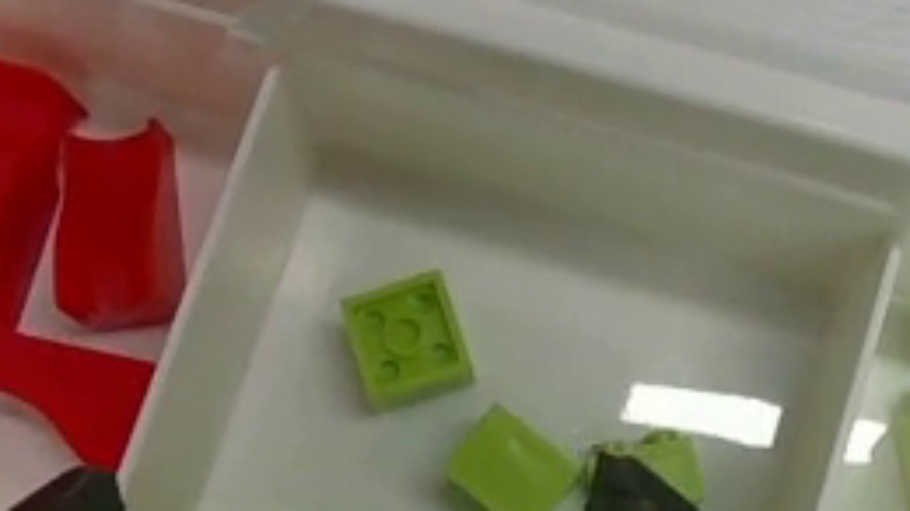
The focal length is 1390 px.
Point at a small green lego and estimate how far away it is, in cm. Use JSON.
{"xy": [407, 341], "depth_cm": 20.6}
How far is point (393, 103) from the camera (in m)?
0.194
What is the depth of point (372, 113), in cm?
19.9
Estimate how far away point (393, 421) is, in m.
0.217
